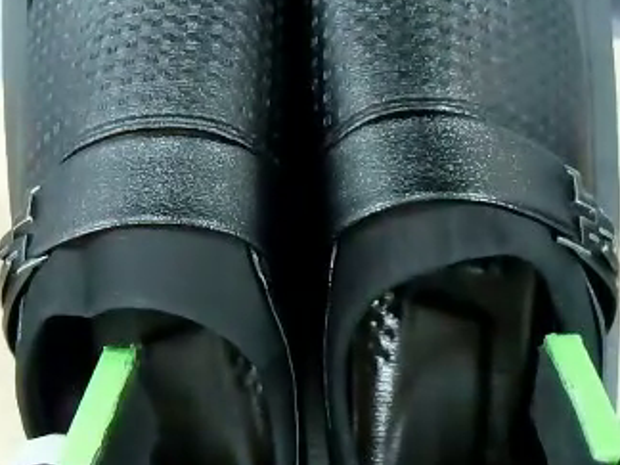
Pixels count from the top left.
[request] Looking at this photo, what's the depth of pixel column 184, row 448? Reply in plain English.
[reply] Roughly 143 mm.
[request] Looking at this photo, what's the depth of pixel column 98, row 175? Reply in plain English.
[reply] Roughly 140 mm.
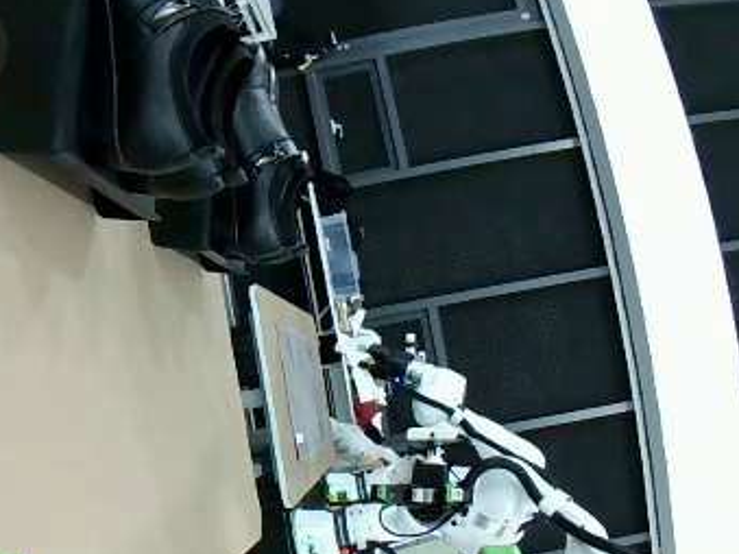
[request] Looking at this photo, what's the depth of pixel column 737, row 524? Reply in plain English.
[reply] Roughly 4120 mm.
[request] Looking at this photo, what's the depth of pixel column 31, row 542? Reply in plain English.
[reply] Roughly 469 mm.
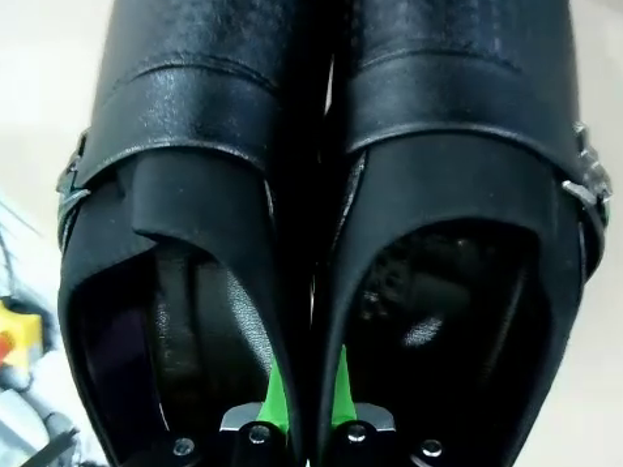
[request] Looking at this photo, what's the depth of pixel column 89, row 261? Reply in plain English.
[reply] Roughly 107 mm.
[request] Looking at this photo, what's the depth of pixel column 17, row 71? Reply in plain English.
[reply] Roughly 337 mm.
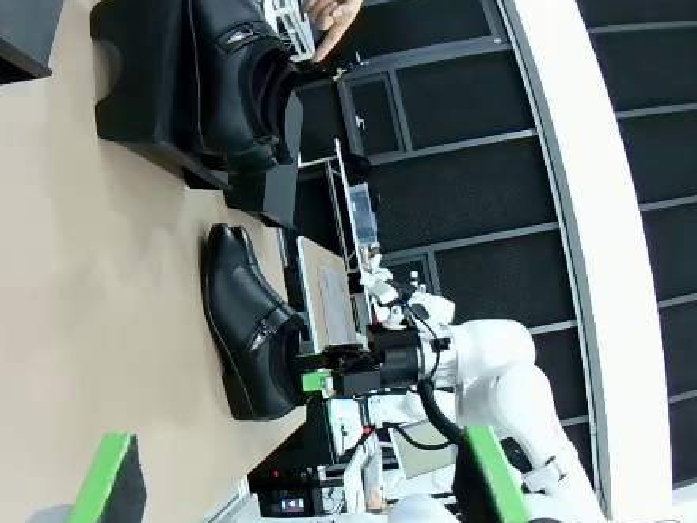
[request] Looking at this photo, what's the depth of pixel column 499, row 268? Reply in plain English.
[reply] Roughly 4810 mm.
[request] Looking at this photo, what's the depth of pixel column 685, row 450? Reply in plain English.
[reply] Roughly 4008 mm.
